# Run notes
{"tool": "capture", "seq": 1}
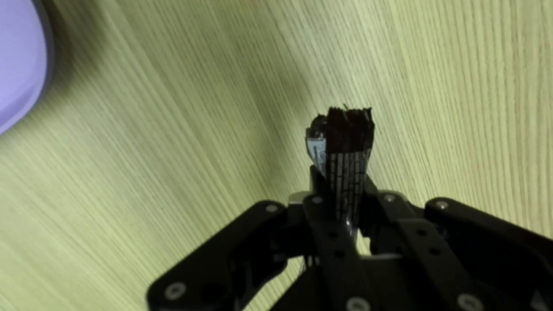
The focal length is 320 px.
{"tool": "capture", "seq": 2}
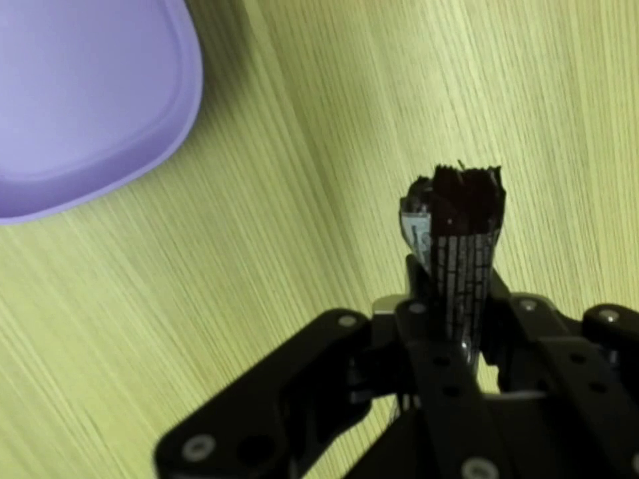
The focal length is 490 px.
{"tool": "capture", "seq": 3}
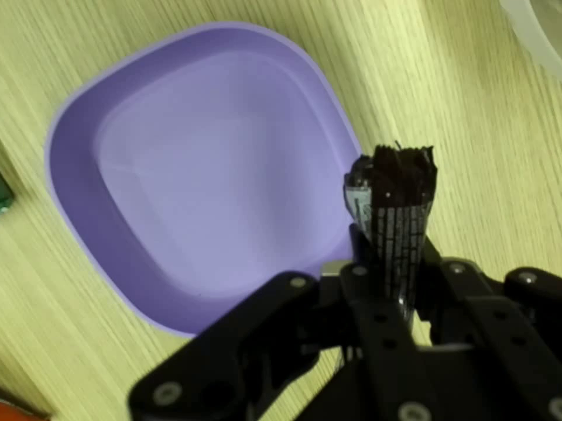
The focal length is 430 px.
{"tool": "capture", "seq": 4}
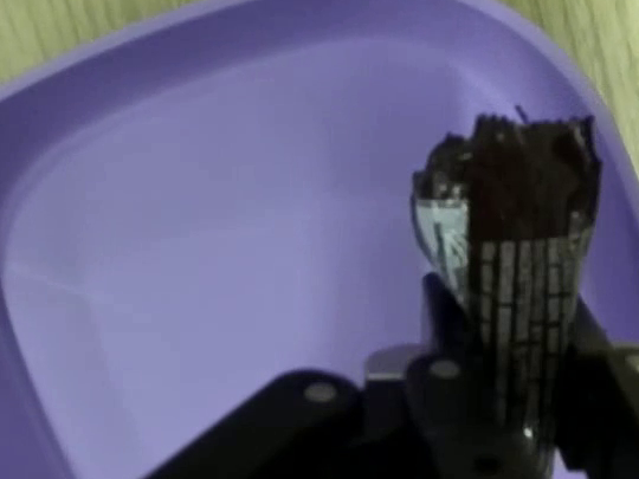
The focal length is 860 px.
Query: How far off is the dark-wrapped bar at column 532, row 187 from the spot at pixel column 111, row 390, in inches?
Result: Approx. 5.8 inches
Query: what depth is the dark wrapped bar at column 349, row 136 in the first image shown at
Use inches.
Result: Approx. 5.3 inches
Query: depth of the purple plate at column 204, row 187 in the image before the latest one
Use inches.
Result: Approx. 11.5 inches
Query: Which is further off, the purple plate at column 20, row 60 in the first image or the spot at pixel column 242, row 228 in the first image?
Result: The purple plate at column 20, row 60 in the first image
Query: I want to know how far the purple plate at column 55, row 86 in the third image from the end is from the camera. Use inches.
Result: Approx. 10.8 inches
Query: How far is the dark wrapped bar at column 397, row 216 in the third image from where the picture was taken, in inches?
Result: Approx. 5.3 inches
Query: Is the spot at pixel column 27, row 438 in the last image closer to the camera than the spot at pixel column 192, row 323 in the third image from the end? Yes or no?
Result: Yes
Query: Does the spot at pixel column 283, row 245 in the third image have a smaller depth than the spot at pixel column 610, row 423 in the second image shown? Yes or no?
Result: No
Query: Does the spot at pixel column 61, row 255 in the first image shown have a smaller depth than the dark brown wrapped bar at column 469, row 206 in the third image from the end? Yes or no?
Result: No
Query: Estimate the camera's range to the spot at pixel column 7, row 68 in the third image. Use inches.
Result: Approx. 10.7 inches
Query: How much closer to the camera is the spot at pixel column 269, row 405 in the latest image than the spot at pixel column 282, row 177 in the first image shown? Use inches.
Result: 5.4 inches
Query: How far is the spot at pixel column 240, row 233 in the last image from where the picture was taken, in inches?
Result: Approx. 8.9 inches
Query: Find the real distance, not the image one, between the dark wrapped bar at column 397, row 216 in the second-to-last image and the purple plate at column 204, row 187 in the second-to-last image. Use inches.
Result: Approx. 7.1 inches
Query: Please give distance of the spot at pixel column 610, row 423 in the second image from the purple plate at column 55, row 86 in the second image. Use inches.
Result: Approx. 11.7 inches
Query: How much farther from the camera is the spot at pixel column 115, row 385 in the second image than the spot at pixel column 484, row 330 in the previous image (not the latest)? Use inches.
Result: 10.7 inches
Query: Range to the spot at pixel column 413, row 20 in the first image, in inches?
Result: Approx. 8.4 inches
